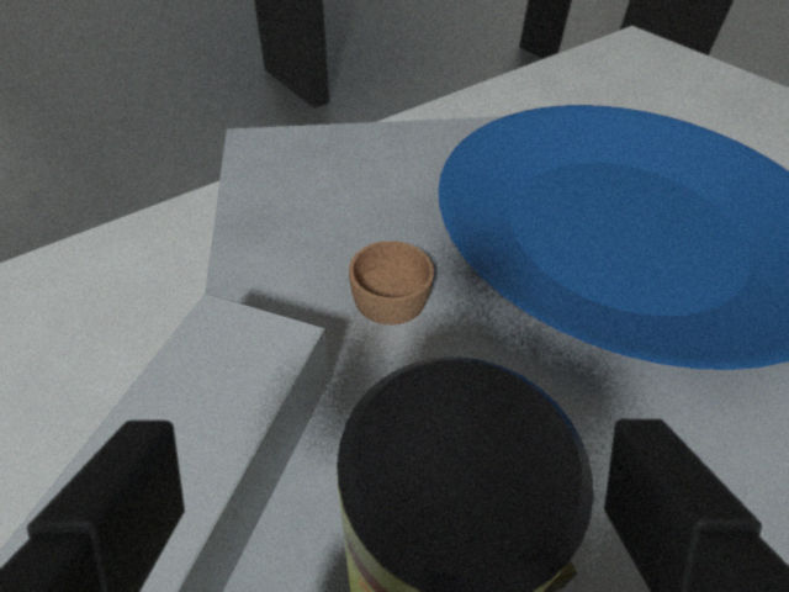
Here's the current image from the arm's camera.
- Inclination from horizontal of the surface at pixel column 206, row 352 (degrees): 0
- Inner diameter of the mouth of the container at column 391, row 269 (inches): 1.8
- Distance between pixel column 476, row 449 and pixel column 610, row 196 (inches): 12.9
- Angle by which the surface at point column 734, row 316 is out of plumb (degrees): 68
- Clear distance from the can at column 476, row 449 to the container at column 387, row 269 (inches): 4.2
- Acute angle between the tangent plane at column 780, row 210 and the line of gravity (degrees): 67
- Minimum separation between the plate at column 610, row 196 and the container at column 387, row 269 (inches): 0.8
